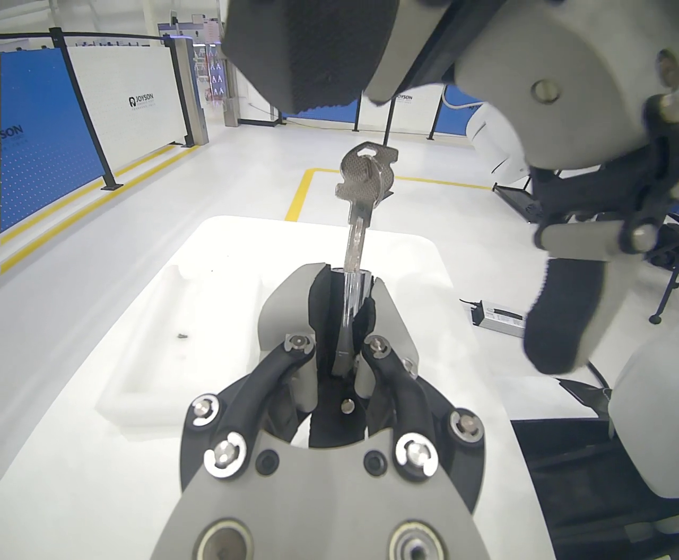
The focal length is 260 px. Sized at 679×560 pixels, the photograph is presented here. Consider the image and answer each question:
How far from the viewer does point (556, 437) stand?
58.2 cm

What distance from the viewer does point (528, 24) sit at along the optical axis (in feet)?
0.191

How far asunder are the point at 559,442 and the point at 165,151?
13.425 feet

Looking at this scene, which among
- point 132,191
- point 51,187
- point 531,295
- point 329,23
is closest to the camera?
point 329,23

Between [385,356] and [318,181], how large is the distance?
2.764 meters

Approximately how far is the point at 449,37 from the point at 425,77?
16 millimetres

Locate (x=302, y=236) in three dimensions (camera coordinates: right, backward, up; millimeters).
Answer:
(-54, -629, 120)

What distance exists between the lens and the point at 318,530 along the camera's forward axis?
47 mm

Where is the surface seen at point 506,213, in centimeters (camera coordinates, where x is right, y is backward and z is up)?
(173.7, -236.1, 67.7)

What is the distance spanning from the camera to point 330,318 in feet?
0.358

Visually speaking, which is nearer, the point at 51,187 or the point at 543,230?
the point at 543,230

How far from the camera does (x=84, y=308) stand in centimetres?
118.7

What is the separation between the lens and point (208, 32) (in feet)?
11.912

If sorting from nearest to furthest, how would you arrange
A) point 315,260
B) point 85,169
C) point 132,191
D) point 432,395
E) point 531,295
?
1. point 432,395
2. point 315,260
3. point 531,295
4. point 85,169
5. point 132,191

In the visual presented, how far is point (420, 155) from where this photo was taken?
3.667 metres

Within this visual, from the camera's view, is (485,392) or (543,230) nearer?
(543,230)

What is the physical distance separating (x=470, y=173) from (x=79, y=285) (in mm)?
3964

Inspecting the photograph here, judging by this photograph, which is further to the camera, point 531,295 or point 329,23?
point 531,295

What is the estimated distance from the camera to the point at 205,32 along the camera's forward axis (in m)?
3.627

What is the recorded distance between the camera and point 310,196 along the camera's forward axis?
7.612ft

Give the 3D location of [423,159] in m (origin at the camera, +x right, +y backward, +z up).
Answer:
(1.370, -3.481, 1.740)

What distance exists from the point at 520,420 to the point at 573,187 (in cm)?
73.9

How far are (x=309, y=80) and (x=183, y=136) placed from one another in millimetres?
4021
